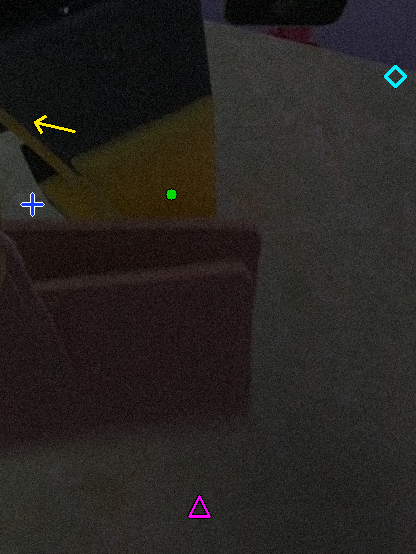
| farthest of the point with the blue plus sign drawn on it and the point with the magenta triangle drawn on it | the point with the blue plus sign drawn on it |
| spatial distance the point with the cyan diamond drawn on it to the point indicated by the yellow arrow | 49.0 cm |
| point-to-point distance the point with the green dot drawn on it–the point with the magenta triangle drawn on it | 15.4 cm |
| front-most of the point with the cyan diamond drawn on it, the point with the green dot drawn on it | the point with the green dot drawn on it |
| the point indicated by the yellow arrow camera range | 13.8 cm |
